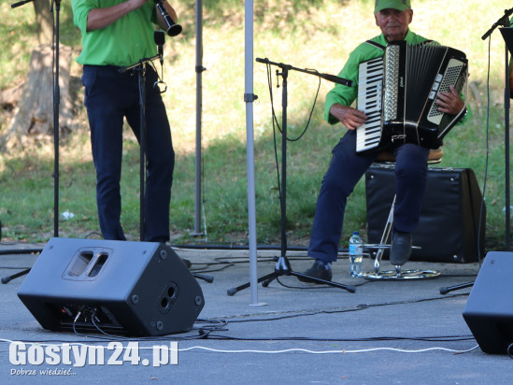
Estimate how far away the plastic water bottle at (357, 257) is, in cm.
1304.7
